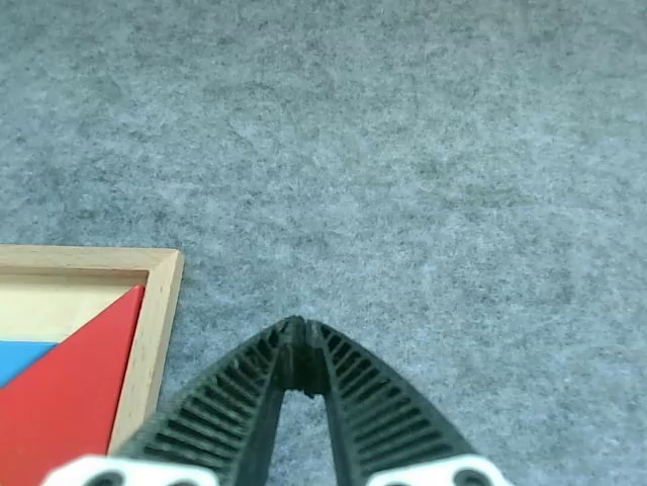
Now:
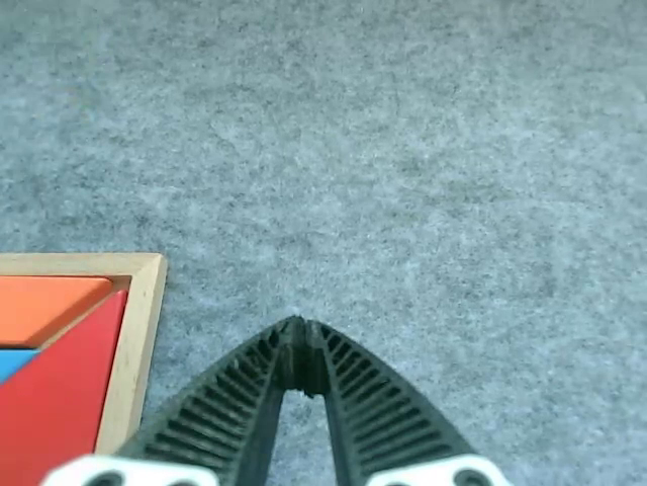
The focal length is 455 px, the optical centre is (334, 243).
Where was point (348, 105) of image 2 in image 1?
[367, 106]
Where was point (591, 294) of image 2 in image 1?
[610, 302]
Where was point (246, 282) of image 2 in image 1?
[262, 281]
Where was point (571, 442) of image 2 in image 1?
[586, 451]
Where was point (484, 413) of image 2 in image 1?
[499, 419]
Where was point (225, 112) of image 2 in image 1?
[244, 110]
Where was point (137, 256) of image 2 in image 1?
[155, 251]
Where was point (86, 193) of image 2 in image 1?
[104, 188]
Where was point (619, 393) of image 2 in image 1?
[636, 403]
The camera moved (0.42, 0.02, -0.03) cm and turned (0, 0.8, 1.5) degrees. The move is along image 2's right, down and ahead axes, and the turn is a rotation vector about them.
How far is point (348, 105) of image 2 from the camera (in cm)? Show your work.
In image 1: (367, 106)
Lens distortion: small
Corrected for the turn = (367, 106) rotated by (0, -0.8, -1.5) degrees = (357, 105)
Disparity in x = 357 - 348 = 9 px, too small to triangulate
Depth by eye ≈ 21.6 cm
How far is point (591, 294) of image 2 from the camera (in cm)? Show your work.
In image 1: (610, 302)
Lens distortion: small
Corrected for the turn = (610, 302) rotated by (0, -0.8, -1.5) degrees = (603, 294)
Disparity in x = 603 - 591 = 12 px
Pixels from centre = 603 - 334 = 269 px
Depth = (focal length × move right - pixels from centre × move ahead) / disparity = (455 × 0.42 - 269 × (-0.03)) / 12 = (191.1 - (-8.07)) / 12 = 199.17 / 12 = 16.6 cm
